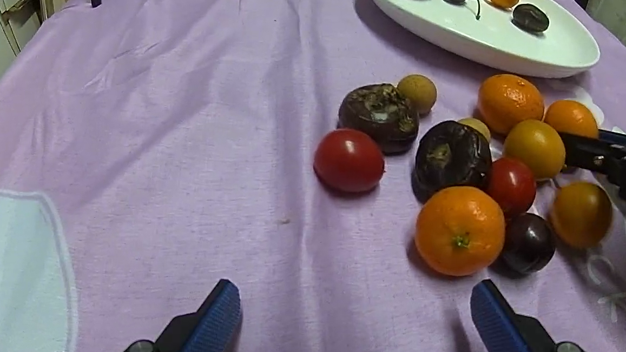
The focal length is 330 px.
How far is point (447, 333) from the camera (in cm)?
12.5
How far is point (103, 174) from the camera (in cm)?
14.8
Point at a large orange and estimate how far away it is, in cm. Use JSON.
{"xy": [460, 223], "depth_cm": 12.3}
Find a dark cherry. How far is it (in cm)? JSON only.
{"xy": [529, 240], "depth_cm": 12.9}
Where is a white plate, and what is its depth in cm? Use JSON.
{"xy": [565, 50], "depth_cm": 27.5}
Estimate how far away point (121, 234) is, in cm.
13.0
